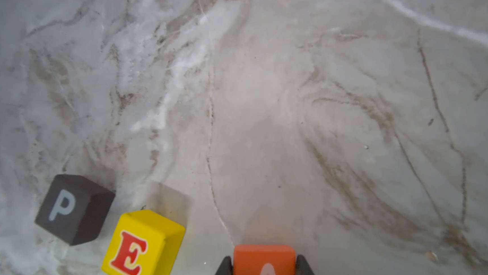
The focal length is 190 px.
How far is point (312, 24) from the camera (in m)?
0.12
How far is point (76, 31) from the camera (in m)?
0.14
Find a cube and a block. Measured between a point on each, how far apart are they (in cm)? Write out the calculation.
Cube: pixel (146, 238), depth ≈ 9.5 cm
Block: pixel (73, 211), depth ≈ 10.7 cm
Offset in the image plane ≈ 5.0 cm
Depth offset = 10.7 - 9.5 = 1.2 cm
Straight-line distance = √(offset in the image plane² + depth offset²) = √(5.0² + 1.2²) = 5.1 cm
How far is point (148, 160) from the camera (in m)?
0.12
